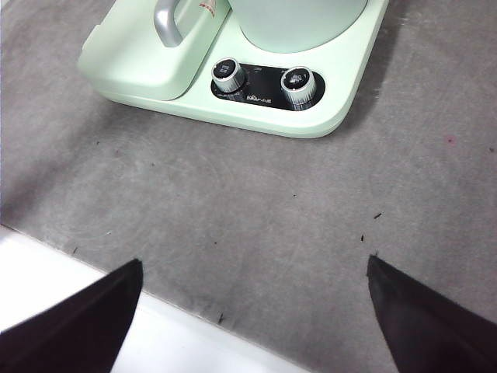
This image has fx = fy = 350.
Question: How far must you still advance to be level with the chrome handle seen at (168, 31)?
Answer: Approximately 31.7 cm.

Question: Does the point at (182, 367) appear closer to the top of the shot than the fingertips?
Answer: No.

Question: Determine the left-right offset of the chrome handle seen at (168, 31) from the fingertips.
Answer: Left: 9.5 cm.

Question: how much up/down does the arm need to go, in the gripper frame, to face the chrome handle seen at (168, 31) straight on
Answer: Up: 9.0 cm.

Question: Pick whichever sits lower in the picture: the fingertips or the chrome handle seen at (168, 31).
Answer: The fingertips.

